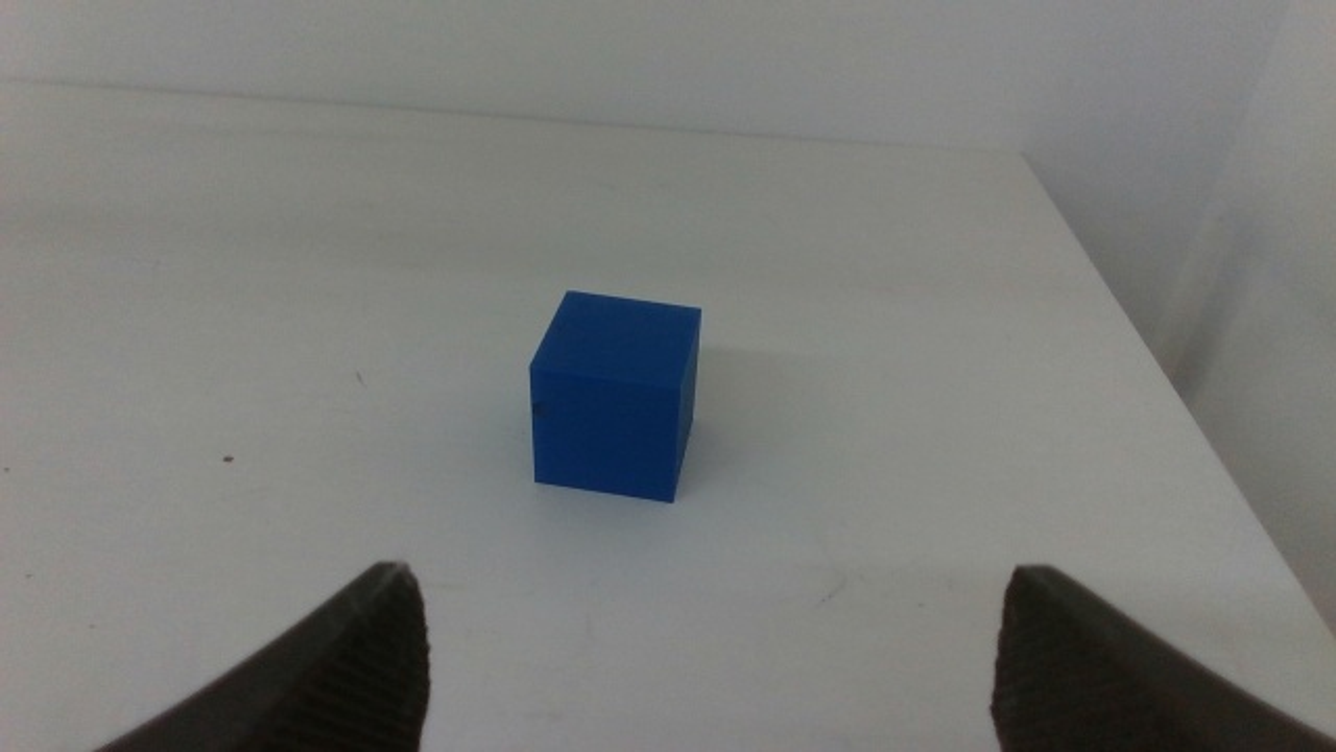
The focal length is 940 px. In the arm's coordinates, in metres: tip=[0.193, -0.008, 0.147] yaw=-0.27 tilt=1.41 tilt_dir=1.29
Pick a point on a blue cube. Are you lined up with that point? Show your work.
Blue cube: at (610, 393)
Where the gripper would land if lowered vertically: below the picture
Gap right in the picture ≈ -0.022 m
Gap up in the picture ≈ 0.171 m
Picture right, in the arm's axes = (cos(yaw), sin(yaw)) = (cos(-0.27), sin(-0.27)) = (0.964, -0.267)
Picture up, in the arm's axes = (-sin(yaw), cos(yaw)) = (0.267, 0.964)
Move = gap right × picture right + gap up × picture up = -0.022 × (0.964, -0.267) + 0.171 × (0.267, 0.964) = (0.024, 0.171) m
New position = tip + move = (0.193, -0.008) + (0.024, 0.171) = (0.217, 0.163) m
Distance to move = √(0.024² + 0.171²) = 0.173 m
Lined up (within 0.02 m)? 0.173 ≥ 0.02, so no
